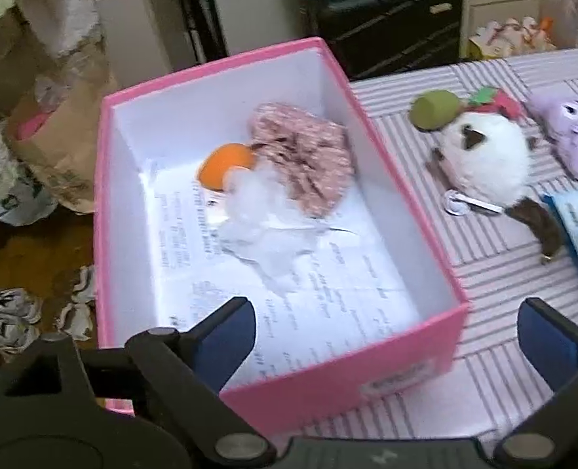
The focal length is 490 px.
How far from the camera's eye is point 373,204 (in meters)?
0.383

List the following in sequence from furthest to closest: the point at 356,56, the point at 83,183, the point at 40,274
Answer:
the point at 40,274, the point at 83,183, the point at 356,56

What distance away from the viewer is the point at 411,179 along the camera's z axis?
424 mm

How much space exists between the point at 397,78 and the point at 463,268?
249 millimetres

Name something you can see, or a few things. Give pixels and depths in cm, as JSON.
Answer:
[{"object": "black suitcase", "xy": [390, 16], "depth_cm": 90.8}, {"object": "striped table", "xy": [508, 376], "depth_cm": 30.5}, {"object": "pink box", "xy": [396, 380], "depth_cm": 28.5}, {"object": "orange ball", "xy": [226, 165], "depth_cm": 39.5}, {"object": "green ball", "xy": [432, 111], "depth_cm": 43.2}, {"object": "white plush", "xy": [485, 157], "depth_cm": 35.6}]

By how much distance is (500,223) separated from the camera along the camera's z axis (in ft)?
1.249

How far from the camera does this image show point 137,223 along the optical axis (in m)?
0.404

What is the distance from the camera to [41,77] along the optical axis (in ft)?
3.297

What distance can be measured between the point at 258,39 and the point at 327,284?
923mm

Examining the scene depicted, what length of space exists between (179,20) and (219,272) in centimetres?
111.8

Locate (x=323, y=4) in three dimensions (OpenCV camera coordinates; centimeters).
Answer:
(5.6, -45.4, 89.4)

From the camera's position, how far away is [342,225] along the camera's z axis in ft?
1.321

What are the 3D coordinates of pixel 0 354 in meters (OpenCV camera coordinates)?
(-0.766, 0.322, 1.095)

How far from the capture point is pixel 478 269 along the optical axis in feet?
1.180

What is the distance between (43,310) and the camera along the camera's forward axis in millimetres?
1166

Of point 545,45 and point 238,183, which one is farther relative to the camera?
point 545,45

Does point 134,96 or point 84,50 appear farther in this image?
point 84,50

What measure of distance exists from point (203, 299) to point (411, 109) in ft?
0.860
